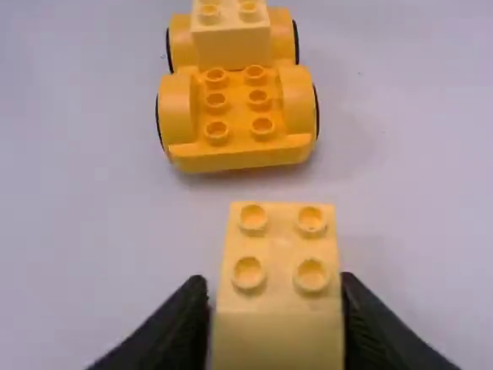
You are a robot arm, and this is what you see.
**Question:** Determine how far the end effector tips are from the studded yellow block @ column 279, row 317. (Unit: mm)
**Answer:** Roughly 15 mm.

